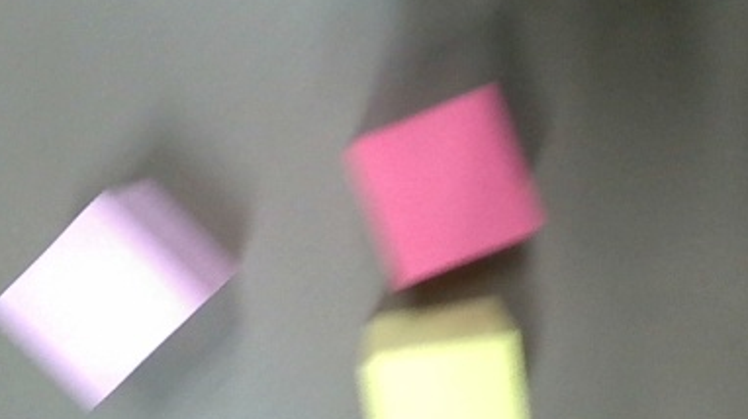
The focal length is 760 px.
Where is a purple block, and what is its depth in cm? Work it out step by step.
Position in the image: (134, 267)
Opposite edges: (58, 236), (161, 339)
Apparent size = sqrt((161 - 58)^2 + (339 - 236)^2) = 146 px
Physical size ≈ 5.8 cm
Distance = focal length * physical size / apparent size = 760 * 5.8 / 146 = 30.2 cm
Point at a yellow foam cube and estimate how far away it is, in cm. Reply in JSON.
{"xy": [443, 380], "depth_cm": 30.4}
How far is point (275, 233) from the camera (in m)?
0.362
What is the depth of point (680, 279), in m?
0.363
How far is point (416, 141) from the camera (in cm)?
29.7
